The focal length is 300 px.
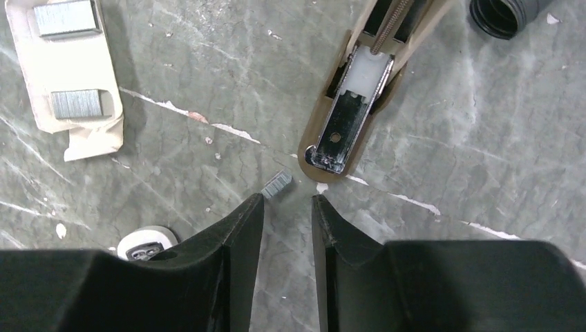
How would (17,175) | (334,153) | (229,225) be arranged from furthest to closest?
(17,175), (334,153), (229,225)

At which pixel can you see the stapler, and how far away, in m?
(351,111), 0.128 m

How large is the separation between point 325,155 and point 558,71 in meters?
0.117

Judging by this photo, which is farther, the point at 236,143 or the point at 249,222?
the point at 236,143

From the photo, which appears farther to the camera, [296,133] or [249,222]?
[296,133]

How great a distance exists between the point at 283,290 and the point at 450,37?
0.499ft

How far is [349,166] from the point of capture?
142 millimetres

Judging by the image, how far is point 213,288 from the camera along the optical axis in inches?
2.56

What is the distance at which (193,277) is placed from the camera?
0.174 ft

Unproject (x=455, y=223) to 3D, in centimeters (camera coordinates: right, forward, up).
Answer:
(8.1, 15.4, -3.1)

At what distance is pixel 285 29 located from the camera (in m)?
0.138

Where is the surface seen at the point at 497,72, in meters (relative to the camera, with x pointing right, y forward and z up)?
(0.094, 0.140, 0.043)

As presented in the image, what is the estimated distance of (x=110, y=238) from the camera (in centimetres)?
16.1

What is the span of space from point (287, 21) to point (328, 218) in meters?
0.092

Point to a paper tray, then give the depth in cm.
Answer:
(70, 58), 14.0 cm

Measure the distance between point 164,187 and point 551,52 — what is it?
0.647 ft

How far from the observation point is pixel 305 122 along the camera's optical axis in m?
0.146

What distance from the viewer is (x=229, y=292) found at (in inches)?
3.11

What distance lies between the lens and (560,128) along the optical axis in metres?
0.144
